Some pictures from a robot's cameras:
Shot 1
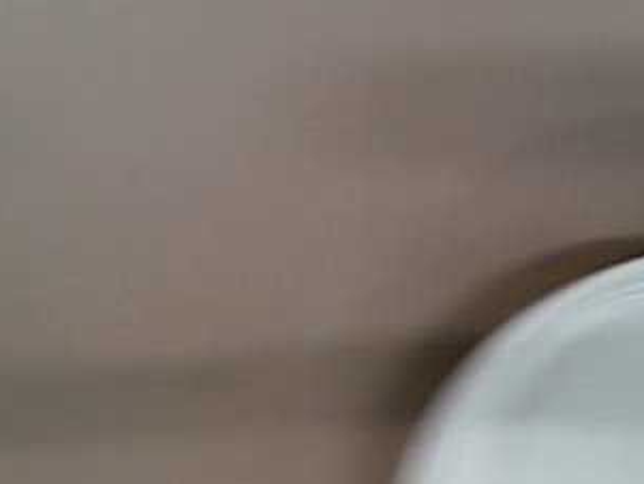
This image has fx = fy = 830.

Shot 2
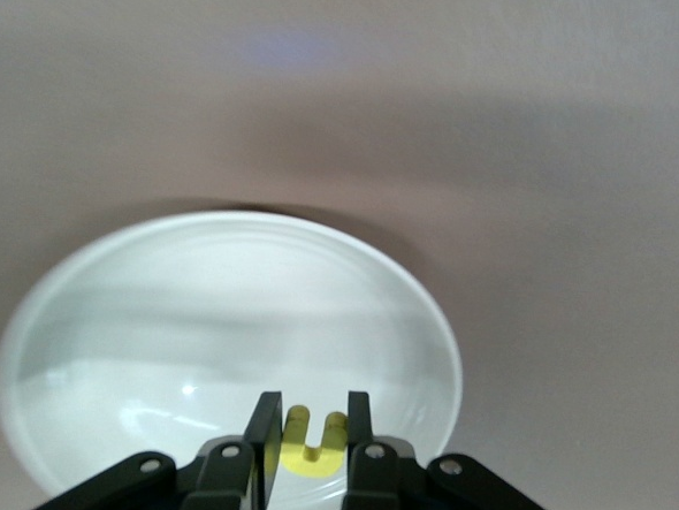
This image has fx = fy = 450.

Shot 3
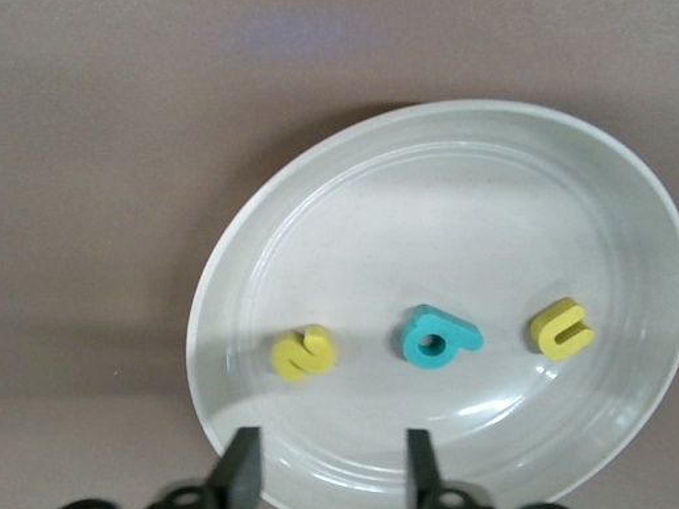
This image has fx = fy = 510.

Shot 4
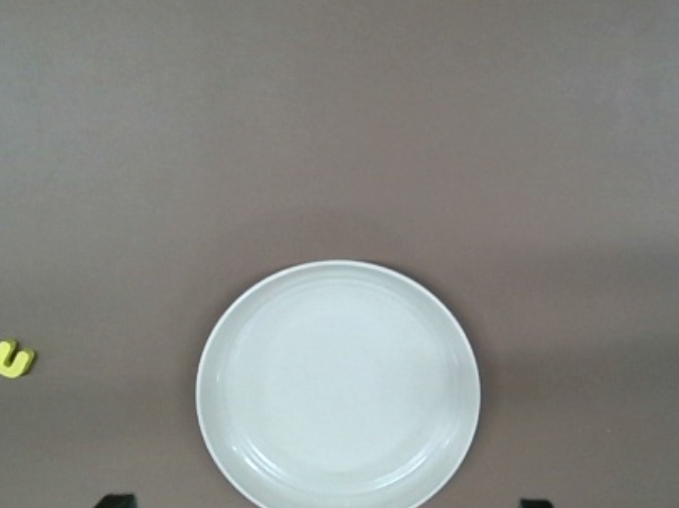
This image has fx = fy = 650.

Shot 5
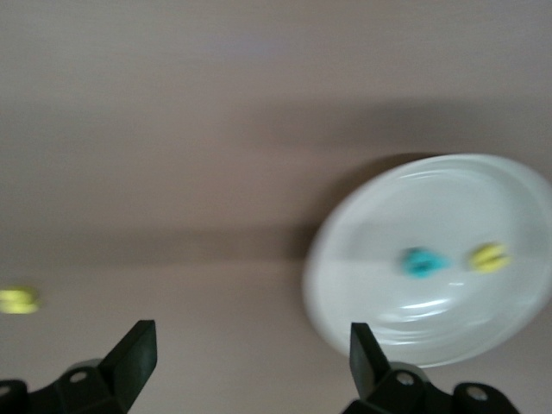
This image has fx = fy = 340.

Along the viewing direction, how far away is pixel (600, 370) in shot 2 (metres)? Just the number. 0.24
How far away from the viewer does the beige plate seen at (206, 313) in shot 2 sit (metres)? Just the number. 0.20
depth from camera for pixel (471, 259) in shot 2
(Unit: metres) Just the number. 0.21
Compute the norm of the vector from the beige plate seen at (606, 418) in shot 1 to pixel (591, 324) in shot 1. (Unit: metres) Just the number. 0.04
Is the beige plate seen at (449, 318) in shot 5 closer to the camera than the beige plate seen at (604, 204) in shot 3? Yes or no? No
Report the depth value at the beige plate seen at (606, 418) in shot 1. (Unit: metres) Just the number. 0.28
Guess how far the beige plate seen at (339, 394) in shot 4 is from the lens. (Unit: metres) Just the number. 0.46
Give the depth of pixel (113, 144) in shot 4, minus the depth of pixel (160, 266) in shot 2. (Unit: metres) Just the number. 0.27
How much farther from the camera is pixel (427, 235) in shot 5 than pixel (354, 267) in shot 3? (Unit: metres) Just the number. 0.07
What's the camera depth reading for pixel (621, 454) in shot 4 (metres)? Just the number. 0.46
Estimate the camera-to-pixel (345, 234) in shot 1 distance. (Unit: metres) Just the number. 0.27
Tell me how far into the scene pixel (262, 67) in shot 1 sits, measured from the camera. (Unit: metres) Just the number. 0.25
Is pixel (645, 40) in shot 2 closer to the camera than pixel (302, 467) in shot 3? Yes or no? Yes
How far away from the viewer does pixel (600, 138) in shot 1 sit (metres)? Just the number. 0.25
